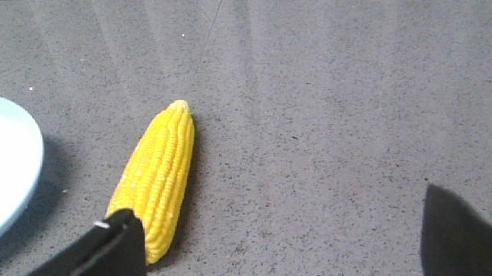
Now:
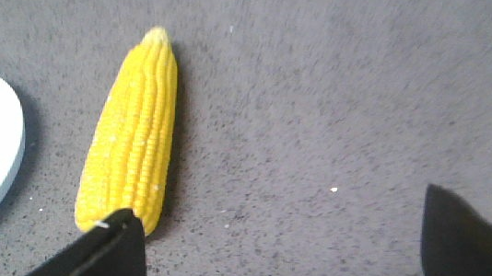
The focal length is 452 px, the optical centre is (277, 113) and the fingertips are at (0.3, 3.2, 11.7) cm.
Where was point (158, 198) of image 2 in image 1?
[171, 224]
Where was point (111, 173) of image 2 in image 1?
[135, 198]
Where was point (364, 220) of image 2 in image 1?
[349, 253]
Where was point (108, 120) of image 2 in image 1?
[136, 161]
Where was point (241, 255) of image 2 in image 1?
out of view
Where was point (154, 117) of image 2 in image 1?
[174, 162]
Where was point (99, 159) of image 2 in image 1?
[126, 189]
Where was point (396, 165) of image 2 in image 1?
[378, 210]
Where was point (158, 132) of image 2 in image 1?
[176, 173]
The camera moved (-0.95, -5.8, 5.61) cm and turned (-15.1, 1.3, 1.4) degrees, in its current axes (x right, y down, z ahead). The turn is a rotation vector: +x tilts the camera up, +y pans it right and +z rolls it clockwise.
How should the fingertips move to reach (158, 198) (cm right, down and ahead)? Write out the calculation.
Match in image 1: (171, 224)
Lens distortion: small
Corrected for the turn = (171, 224) rotated by (15.1, -1.3, -1.4) degrees = (165, 106)
Parallax in y = 106 - 198 = -92 px
Pixels from centre = 106 - 113 = -7 px
Depth = (focal length * move down - pixels from centre * move ahead) / parallax = (452 * (-5.8) - (-7) * 5.61) / (-92) = (-2621.6 - (-39.27)) / (-92) = -2582.33 / (-92) = 28.1 cm
Right of the camera = (x - centre x) * depth / focal length = (158 - 277) * 28.1 / 452 = -7.4 cm
Down from the camera = (y - centre y) * depth / focal length = (198 - 113) * 28.1 / 452 = 5.3 cm
Offset = (right, down, depth) - fingertips = (-7.4, 5.3, 28.1) - (0.3, 3.2, 11.7) = (-7.7, 2.1, 16.4) cm
Between the fingers? no
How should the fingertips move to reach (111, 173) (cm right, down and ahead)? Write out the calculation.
Match in image 1: (135, 198)
Lens distortion: small
Corrected for the turn = (135, 198) rotated by (15.1, -1.3, -1.4) degrees = (127, 82)
Parallax in y = 82 - 173 = -91 px
Pixels from centre = 82 - 113 = -31 px
Depth = (focal length * move down - pixels from centre * move ahead) / parallax = (452 * (-5.8) - (-31) * 5.61) / (-91) = (-2621.6 - (-173.91)) / (-91) = -2447.69 / (-91) = 26.9 cm
Right of the camera = (x - centre x) * depth / focal length = (111 - 277) * 26.9 / 452 = -9.9 cm
Down from the camera = (y - centre y) * depth / focal length = (173 - 113) * 26.9 / 452 = 3.6 cm
Offset = (right, down, depth) - fingertips = (-9.9, 3.6, 26.9) - (0.3, 3.2, 11.7) = (-10.2, 0.4, 15.2) cm
Between the fingers? no
